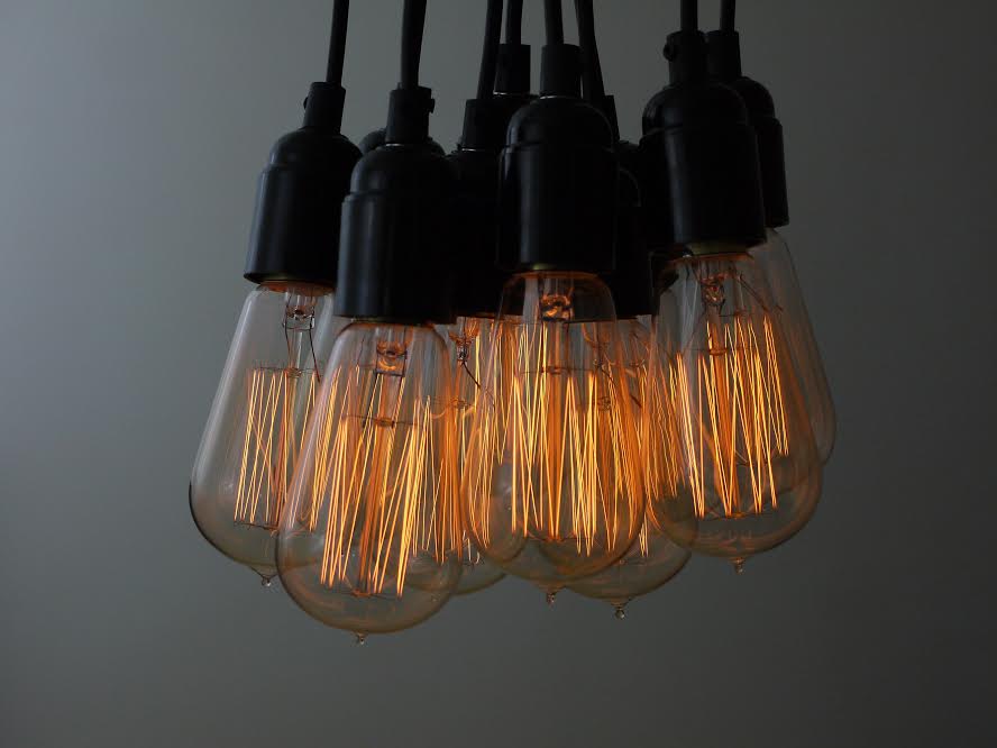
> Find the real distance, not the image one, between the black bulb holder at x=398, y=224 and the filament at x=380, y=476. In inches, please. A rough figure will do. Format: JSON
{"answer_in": 3}
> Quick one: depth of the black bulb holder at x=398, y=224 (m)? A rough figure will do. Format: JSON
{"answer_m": 0.52}
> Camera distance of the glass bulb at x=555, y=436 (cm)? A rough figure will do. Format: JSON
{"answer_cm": 53}
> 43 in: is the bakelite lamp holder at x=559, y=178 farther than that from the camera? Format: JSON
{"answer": false}
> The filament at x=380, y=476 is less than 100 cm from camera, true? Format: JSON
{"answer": true}
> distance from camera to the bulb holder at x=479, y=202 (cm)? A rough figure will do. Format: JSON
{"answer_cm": 58}
